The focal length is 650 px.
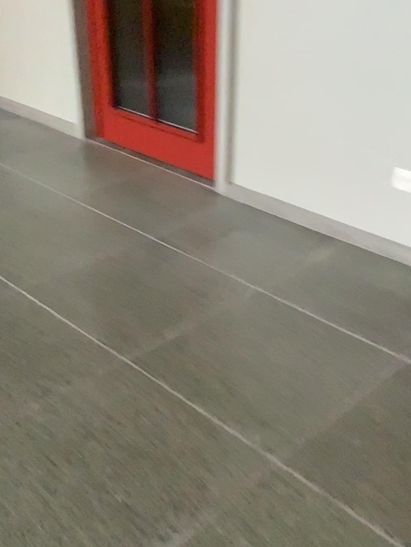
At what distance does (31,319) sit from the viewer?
2.42 meters

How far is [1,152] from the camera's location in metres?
4.10

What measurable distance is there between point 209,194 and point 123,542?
2260 mm

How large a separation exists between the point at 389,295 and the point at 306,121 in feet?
3.06

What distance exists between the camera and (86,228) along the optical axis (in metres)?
3.12

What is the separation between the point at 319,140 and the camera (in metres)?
2.99

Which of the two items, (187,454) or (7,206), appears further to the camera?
(7,206)

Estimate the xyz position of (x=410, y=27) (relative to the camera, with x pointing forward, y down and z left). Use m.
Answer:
(2.50, -0.95, -0.79)

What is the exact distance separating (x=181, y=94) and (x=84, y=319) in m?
2.29

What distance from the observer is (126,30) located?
13.3 feet

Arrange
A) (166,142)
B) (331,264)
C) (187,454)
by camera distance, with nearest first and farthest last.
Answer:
(187,454) < (331,264) < (166,142)

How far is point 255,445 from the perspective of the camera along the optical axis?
1841 mm

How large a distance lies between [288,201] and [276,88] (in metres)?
0.54

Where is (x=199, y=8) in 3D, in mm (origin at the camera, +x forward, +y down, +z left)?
(3340, -1342, 27)

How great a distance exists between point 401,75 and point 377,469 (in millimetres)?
1599

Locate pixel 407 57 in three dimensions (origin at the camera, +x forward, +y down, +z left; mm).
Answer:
(2547, -846, -792)

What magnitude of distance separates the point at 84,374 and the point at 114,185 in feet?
5.60

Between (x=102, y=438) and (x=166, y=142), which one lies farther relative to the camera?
(x=166, y=142)

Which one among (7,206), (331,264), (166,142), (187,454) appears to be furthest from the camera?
(166,142)

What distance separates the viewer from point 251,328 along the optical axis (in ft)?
7.75

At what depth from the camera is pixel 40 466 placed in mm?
1767

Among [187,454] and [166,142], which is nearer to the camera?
[187,454]

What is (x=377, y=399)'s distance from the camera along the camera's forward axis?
79.5 inches
